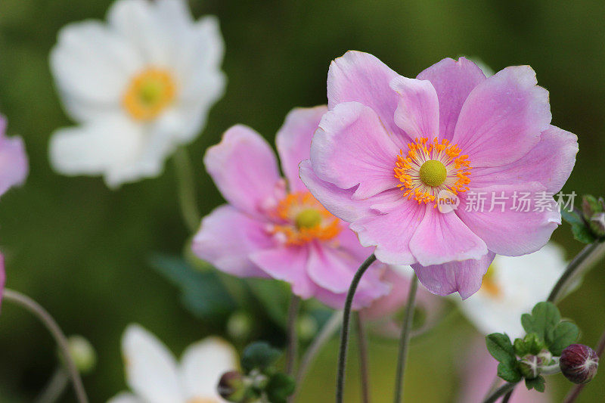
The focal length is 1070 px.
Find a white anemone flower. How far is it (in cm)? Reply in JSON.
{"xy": [513, 289], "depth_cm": 40.5}
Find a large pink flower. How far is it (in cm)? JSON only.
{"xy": [439, 158], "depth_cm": 27.9}
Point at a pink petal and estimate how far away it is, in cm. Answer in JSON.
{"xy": [535, 163], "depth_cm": 26.3}
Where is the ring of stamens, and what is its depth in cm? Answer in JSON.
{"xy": [432, 169], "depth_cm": 26.9}
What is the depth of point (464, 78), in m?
0.26
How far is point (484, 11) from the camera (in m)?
0.56
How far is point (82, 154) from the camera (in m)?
0.48
